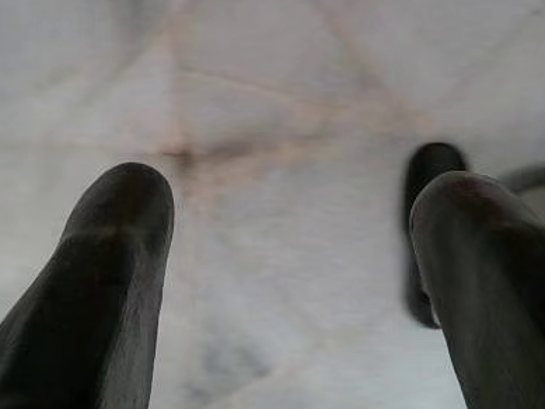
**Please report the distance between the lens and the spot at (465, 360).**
8.8 cm

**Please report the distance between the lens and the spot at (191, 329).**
66.5 cm

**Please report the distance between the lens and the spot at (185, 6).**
62.1 cm

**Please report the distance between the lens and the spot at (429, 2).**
59.9 cm

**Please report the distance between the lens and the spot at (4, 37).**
64.4 cm

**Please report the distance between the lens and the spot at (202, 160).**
64.0 cm

